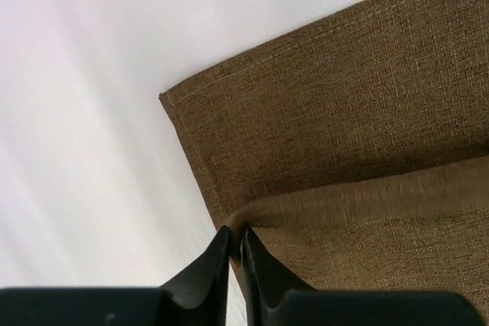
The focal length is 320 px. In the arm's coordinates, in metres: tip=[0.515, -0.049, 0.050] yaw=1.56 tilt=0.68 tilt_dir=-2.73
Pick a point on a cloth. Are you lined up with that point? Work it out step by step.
Cloth: pixel (344, 138)
Going straight down, the gripper lands at: (239, 231)
Error right in the picture ≈ 0.046 m
Error up in the picture ≈ 0.043 m
Picture right, in the arm's axes = (cos(yaw), sin(yaw)) = (cos(1.56), sin(1.56)) = (0.011, 1.000)
Picture up, in the arm's axes = (-sin(yaw), cos(yaw)) = (-1.000, 0.011)
Move = error right × picture right + error up × picture up = 0.046 × (0.011, 1.000) + 0.043 × (-1.000, 0.011) = (-0.042, 0.046) m
Target = tip + move = (0.515, -0.049) + (-0.042, 0.046) = (0.473, -0.003) m
Length of the move = √((-0.042)² + 0.046²) = 0.062 m
Lined up (within 0.02 m)? 0.062 ≥ 0.02, so no
